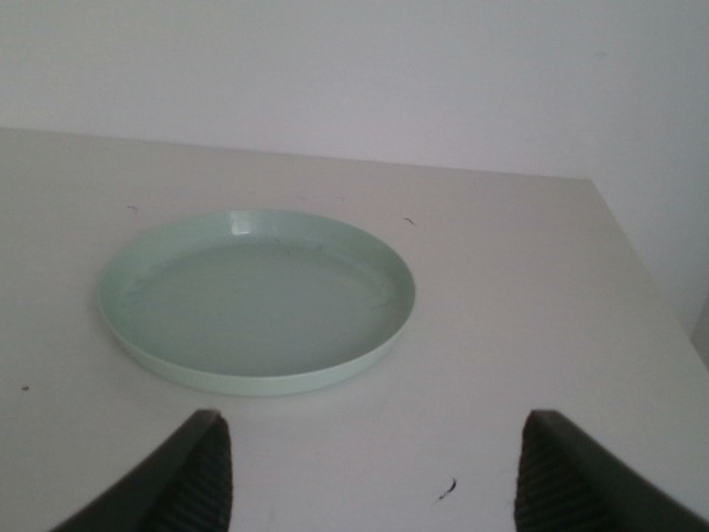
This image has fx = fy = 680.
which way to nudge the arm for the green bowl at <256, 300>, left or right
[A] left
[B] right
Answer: A
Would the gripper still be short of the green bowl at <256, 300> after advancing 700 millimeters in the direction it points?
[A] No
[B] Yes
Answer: A
